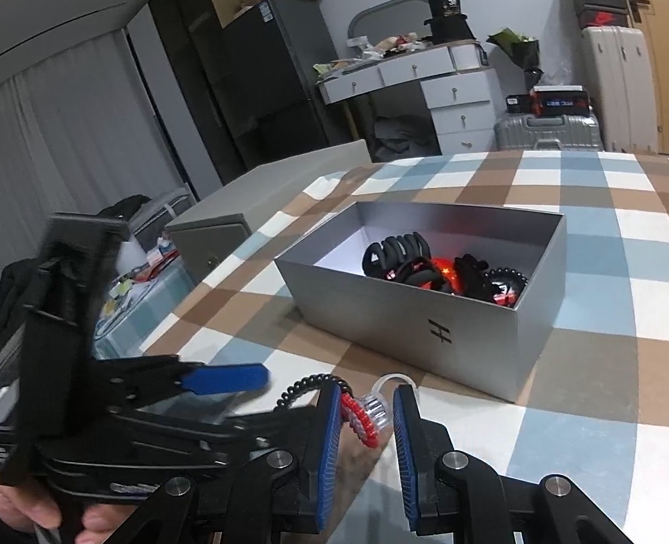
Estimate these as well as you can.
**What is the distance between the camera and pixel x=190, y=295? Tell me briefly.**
Pixel x=190, y=295 is at a depth of 0.424 metres.

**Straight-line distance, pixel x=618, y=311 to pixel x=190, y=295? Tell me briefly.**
The vector from pixel x=618, y=311 to pixel x=190, y=295 has a length of 0.458 metres.

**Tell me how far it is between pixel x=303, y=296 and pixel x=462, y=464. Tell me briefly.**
The distance separating pixel x=303, y=296 and pixel x=462, y=464 is roughly 0.195 metres.

